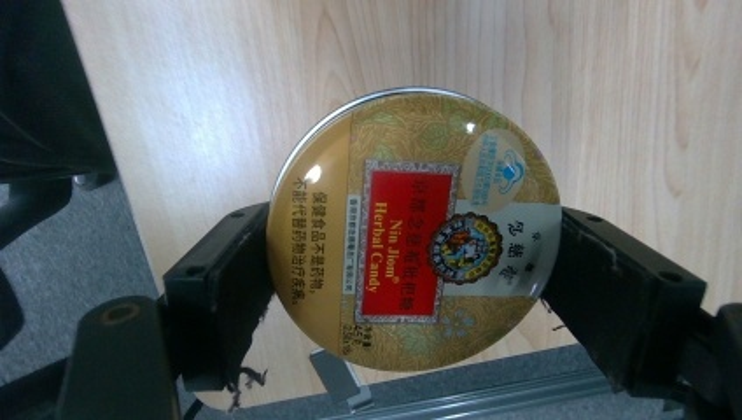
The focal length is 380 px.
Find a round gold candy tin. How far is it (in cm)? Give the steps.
Pixel: (415, 216)
Edge pixels: (268, 229), (559, 229)
Apparent size = 559 - 268 = 291 px
Physical size ~ 6.6 cm
Depth = focal length * physical size / apparent size = 380 * 6.6 / 291 = 8.6 cm
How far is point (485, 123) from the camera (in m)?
0.078
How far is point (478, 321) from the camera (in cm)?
9.0
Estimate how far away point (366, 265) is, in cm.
8.5
